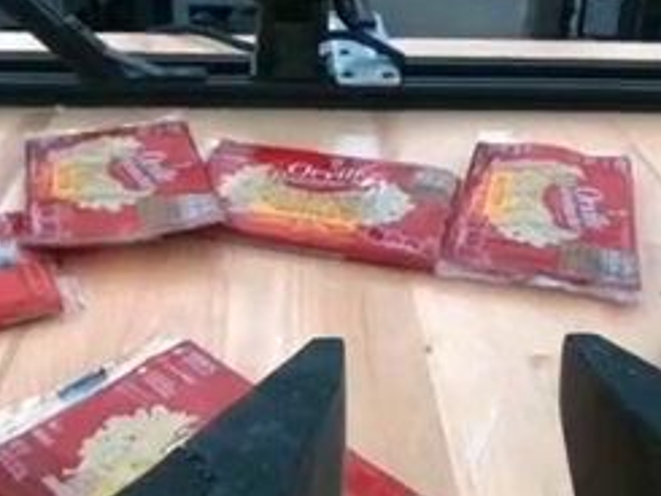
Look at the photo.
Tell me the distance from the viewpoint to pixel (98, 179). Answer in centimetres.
Roughly 50.7 cm.

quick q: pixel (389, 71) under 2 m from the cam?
Yep.

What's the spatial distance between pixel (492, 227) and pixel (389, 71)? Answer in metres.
The distance is about 0.224 m.

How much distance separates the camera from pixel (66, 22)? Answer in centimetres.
The depth is 61.3 cm.

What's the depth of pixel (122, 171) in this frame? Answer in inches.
That's 20.3 in.

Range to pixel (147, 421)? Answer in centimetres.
It's roughly 33.6 cm from the lens.

